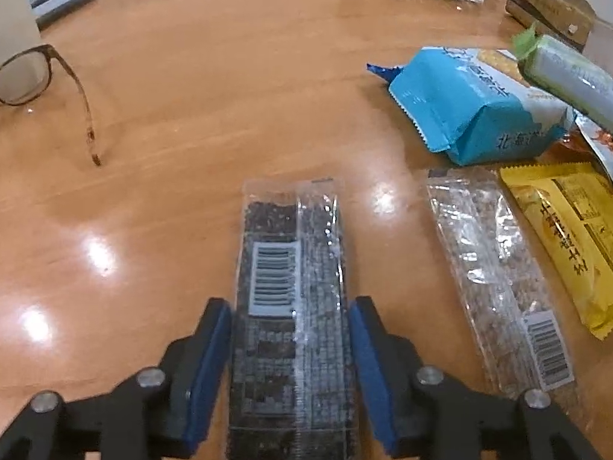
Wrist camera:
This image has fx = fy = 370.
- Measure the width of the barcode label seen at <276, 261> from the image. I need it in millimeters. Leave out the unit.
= 17
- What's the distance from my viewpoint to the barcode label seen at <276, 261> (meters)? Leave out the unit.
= 0.135
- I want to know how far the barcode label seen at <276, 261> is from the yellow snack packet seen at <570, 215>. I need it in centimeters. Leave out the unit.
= 13.7
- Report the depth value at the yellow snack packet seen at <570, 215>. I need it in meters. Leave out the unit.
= 0.137
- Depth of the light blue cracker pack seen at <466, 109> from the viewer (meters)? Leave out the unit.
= 0.158
